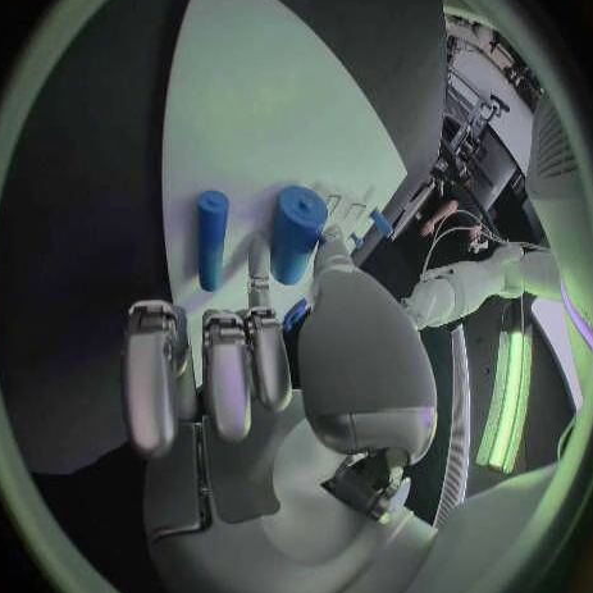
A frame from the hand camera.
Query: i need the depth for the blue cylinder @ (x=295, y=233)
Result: approx. 4.2 inches
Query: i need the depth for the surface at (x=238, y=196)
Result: approx. 3.4 inches
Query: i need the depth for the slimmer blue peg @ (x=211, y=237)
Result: approx. 2.8 inches
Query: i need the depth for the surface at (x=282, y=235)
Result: approx. 4.5 inches
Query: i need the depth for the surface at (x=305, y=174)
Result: approx. 4.3 inches
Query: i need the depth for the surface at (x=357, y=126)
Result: approx. 4.1 inches
